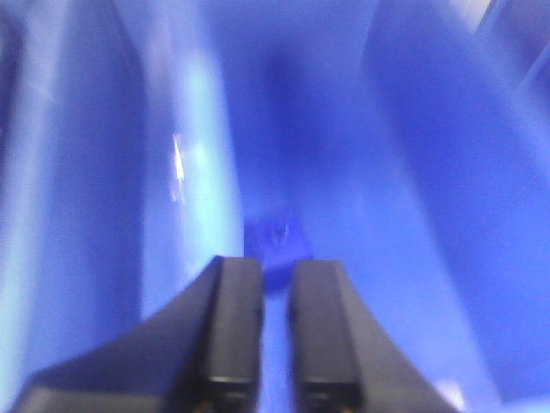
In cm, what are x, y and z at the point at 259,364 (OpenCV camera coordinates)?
(-0.1, 3.4, 8.1)

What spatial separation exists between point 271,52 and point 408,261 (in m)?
0.306

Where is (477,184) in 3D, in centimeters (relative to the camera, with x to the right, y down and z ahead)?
(17.7, -0.3, 35.6)

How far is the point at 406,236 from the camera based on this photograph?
16.95 inches

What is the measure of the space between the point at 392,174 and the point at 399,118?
6.5 cm

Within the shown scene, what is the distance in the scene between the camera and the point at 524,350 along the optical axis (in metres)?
0.315

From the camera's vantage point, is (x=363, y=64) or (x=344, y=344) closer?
(x=344, y=344)

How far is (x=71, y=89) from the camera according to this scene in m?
0.322

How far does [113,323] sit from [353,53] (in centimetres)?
43.3

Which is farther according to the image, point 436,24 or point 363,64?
point 363,64

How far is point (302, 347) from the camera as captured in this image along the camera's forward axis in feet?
0.251

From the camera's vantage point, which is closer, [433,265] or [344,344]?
[344,344]

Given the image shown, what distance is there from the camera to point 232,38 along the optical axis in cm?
51.9

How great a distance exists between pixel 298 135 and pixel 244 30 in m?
0.143

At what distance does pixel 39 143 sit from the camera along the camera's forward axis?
26.7cm

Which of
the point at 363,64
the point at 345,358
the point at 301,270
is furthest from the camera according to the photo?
the point at 363,64

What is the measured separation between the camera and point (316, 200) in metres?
0.453

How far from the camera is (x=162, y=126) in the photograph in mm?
499

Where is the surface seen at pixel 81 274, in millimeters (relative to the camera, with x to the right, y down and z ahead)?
(-126, 59, 293)

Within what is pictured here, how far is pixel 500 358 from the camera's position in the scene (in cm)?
34.0

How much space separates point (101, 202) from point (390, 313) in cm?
27.1

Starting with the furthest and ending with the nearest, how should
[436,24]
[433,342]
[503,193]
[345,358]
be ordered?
[436,24], [433,342], [503,193], [345,358]

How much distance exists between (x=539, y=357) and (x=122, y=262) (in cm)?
33.7
